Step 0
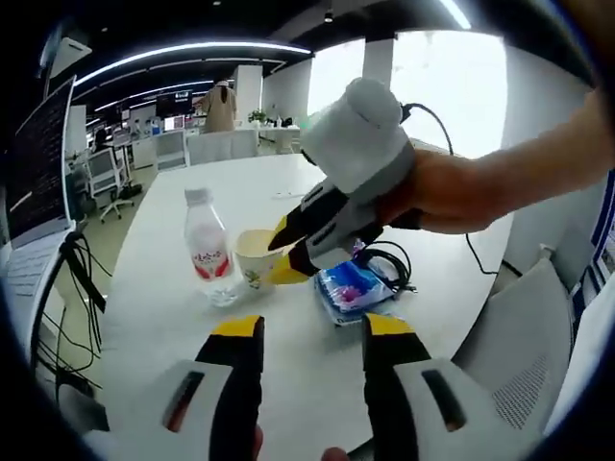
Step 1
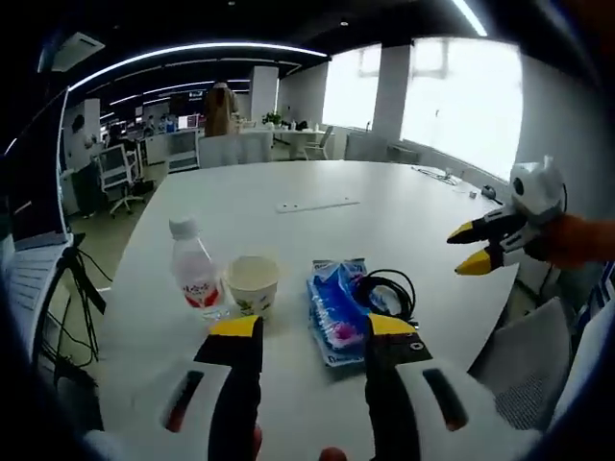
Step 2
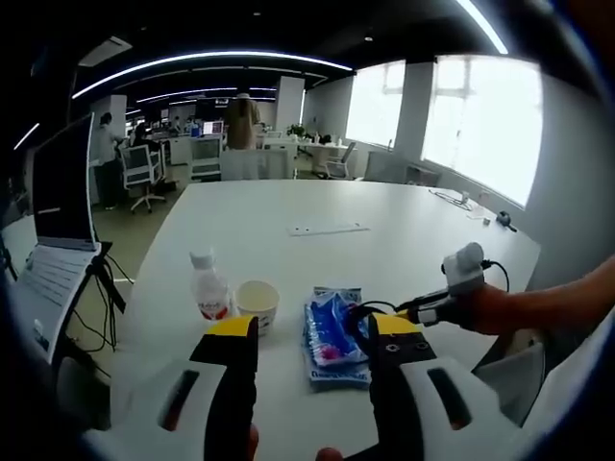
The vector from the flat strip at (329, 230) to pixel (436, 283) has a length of 391 mm.
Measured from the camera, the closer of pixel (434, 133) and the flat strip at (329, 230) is the flat strip at (329, 230).
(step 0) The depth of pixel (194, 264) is 213 mm.
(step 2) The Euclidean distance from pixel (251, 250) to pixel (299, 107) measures 6411 mm.
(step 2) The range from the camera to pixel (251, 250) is 537 mm.
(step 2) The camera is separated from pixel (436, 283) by 485 mm.
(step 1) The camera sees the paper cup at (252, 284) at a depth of 246 mm.
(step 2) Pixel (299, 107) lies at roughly 5593 mm from the camera.
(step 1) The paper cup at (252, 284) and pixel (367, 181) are 846 mm apart.
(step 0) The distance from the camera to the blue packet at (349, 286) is 283 mm.
